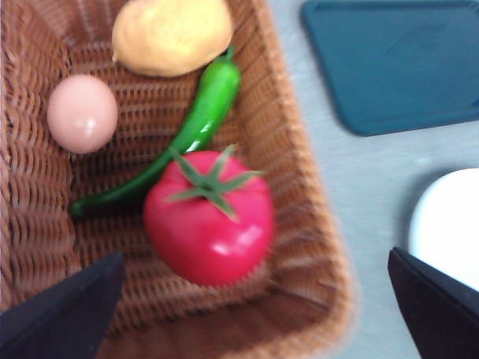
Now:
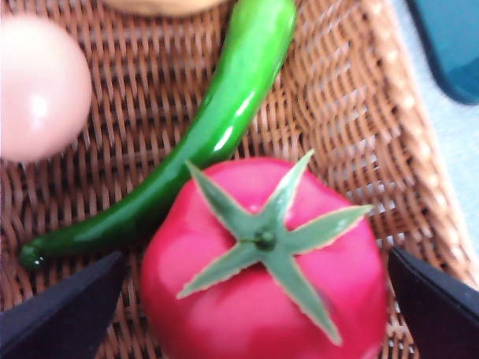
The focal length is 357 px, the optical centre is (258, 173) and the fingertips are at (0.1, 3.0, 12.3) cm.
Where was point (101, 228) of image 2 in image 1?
[120, 192]
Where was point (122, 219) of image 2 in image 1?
[132, 187]
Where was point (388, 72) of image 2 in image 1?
[283, 111]
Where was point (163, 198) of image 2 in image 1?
[156, 175]
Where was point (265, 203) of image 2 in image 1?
[209, 169]
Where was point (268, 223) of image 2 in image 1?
[210, 178]
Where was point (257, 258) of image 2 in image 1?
[202, 193]
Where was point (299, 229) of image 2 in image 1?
[225, 182]
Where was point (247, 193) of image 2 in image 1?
[201, 165]
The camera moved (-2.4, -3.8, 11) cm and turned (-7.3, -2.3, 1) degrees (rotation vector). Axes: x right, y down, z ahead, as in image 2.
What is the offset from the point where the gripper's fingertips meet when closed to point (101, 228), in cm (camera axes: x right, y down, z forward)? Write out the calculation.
In image 1: (120, 192)
Lens distortion: small
With the camera's turn undone = (120, 192) rotated by (7.3, 2.3, -1) degrees = (136, 149)
Shift in y = 149 − 228 = -79 px
Pixels from centre = 149 − 173 = -24 px
Depth = (focal length × move down − pixels from centre × move ahead) / shift = (357 × (-3.8) − (-24) × 11) / (-79) = (-1356.6 − (-264)) / (-79) = -1092.6 / (-79) = 13.8 cm
Right of the camera = (x − centre x) × depth / focal length = (101 − 258) × 13.8 / 357 = -6.1 cm
Down from the camera = (y − centre y) × depth / focal length = (228 − 173) × 13.8 / 357 = 2.1 cm
Offset = (right, down, depth) − fingertips = (-6.1, 2.1, 13.8) − (0.1, 3.0, 12.3) = (-6.2, -0.9, 1.5) cm
Would the fingertips close on that exact spot? no
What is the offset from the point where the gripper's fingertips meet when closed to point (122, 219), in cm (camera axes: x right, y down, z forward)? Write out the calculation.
In image 1: (132, 187)
Lens distortion: small
With the camera's turn undone = (132, 187) rotated by (7.3, 2.3, -1) degrees = (147, 144)
Shift in y = 144 − 219 = -75 px
Pixels from centre = 144 − 173 = -29 px
Depth = (focal length × move down − pixels from centre × move ahead) / shift = (357 × (-3.8) − (-29) × 11) / (-75) = (-1356.6 − (-319)) / (-75) = -1037.6 / (-75) = 13.8 cm
Right of the camera = (x − centre x) × depth / focal length = (122 − 258) × 13.8 / 357 = -5.3 cm
Down from the camera = (y − centre y) × depth / focal length = (219 − 173) × 13.8 / 357 = 1.8 cm
Offset = (right, down, depth) − fingertips = (-5.3, 1.8, 13.8) − (0.1, 3.0, 12.3) = (-5.4, -1.2, 1.5) cm
Would the fingertips close on that exact spot? no
